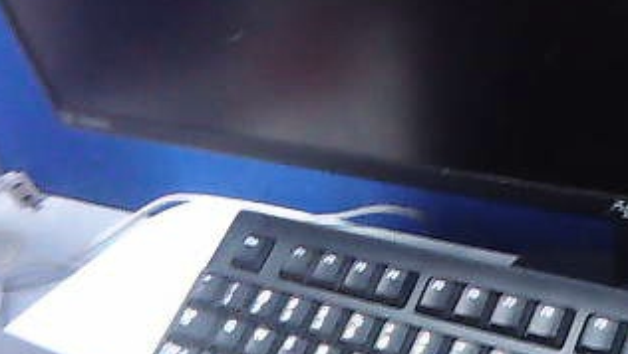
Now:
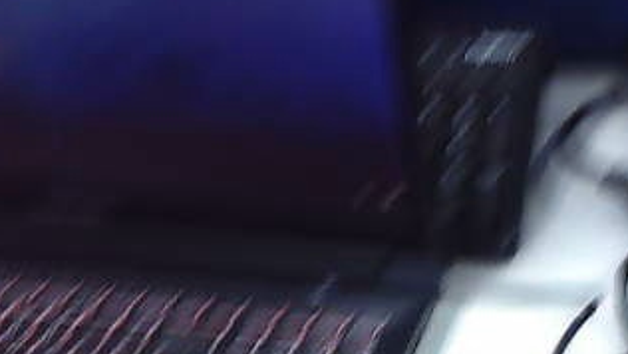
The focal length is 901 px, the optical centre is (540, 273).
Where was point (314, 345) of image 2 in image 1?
out of view
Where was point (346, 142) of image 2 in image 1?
out of view
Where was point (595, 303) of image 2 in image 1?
out of view
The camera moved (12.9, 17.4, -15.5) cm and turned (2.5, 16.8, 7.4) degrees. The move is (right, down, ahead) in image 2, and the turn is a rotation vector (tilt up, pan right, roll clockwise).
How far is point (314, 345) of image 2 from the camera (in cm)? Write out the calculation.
In image 1: out of view, so can't triangulate
Depth ≈ 38.5 cm
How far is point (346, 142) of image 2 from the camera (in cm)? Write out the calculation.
In image 1: out of view, so can't triangulate
Depth ≈ 38.1 cm
